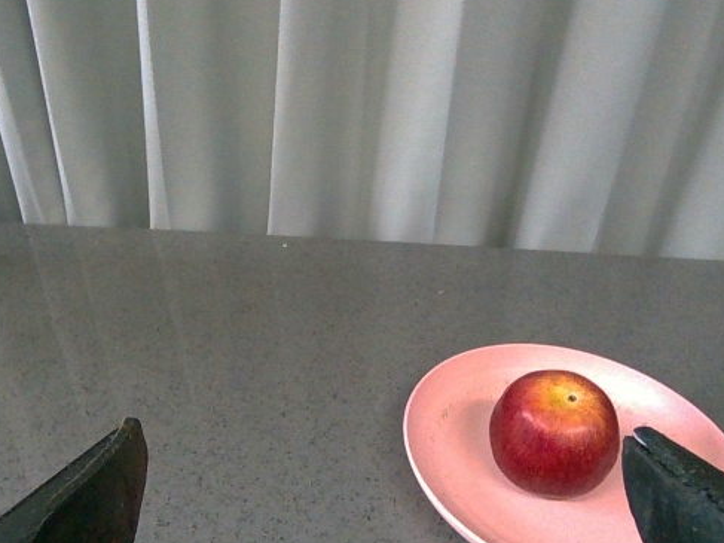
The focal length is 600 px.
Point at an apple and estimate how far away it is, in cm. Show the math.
Pixel: (555, 429)
Edge pixels: (489, 433), (619, 433)
Span in the image = 619 − 489 = 130 px
Physical span ≈ 7.8 cm
Distance = focal length × physical span / span in the image = 600 × 7.8 / 130 = 36.0 cm
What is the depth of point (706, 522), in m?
0.080
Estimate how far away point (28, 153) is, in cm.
71.2
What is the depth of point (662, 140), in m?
0.656
